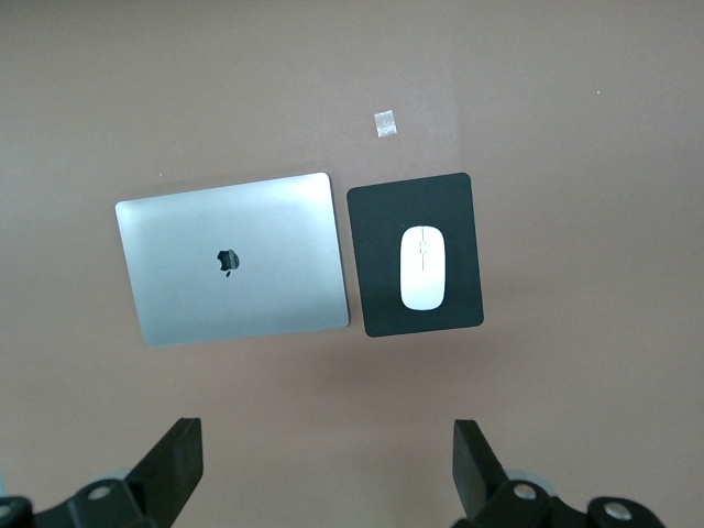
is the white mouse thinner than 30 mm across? nope
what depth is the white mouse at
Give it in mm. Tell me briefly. Estimated at 566 mm.
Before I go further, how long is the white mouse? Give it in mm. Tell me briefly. Best guess, 114 mm.
